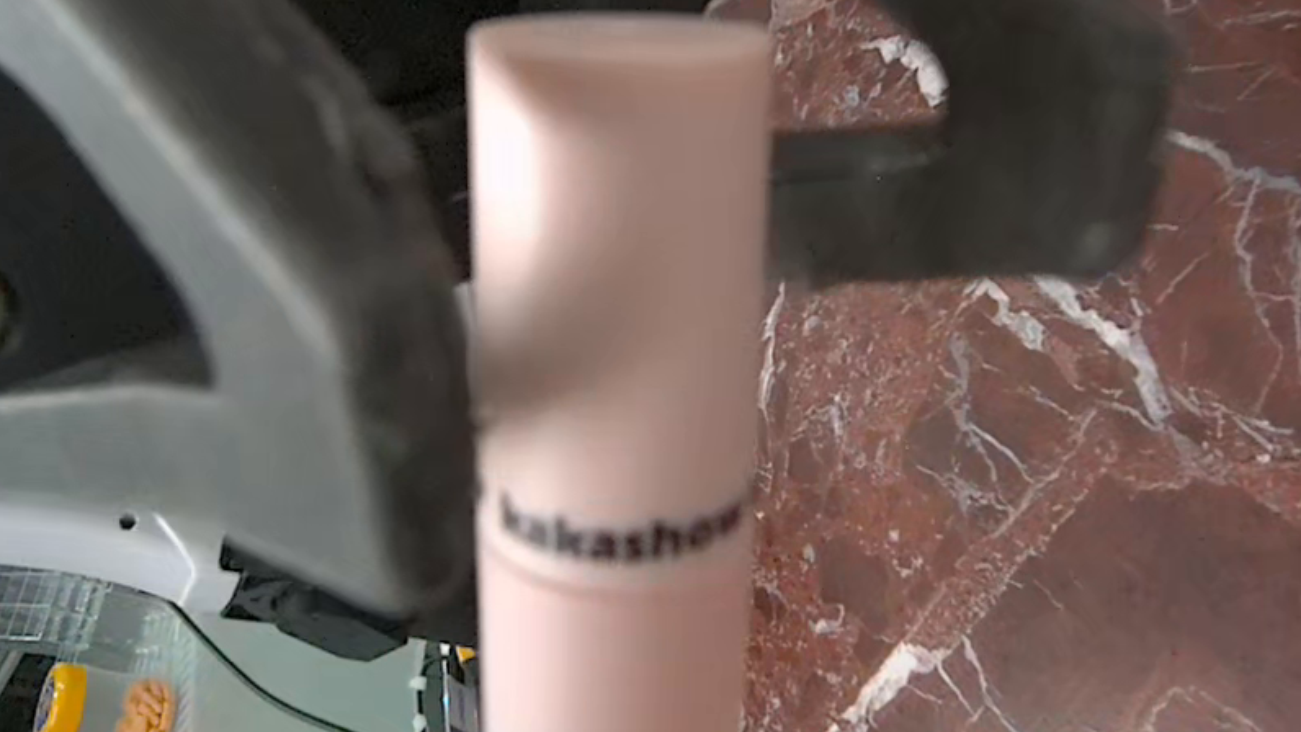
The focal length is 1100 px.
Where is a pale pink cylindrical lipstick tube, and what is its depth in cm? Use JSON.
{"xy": [620, 108], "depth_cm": 6.0}
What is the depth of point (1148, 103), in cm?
6.7
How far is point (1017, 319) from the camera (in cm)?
35.2
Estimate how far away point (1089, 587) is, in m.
0.31
